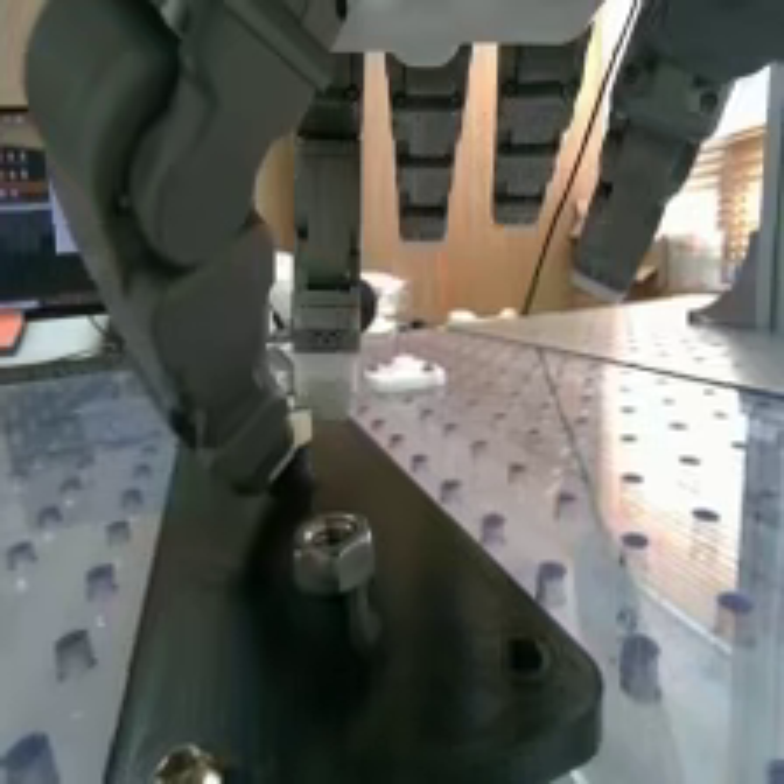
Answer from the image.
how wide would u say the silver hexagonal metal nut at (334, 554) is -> 1.2 cm
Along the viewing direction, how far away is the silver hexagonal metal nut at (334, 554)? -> 7.5 cm
